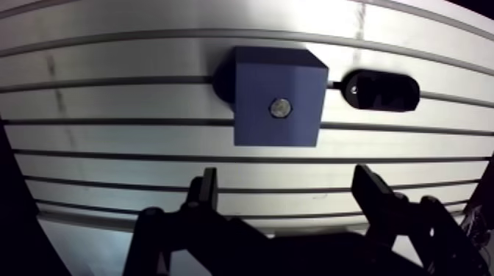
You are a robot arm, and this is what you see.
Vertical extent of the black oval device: 39 mm
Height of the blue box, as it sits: 71 mm
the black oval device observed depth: 279 mm
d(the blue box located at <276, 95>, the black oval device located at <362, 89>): 119 mm
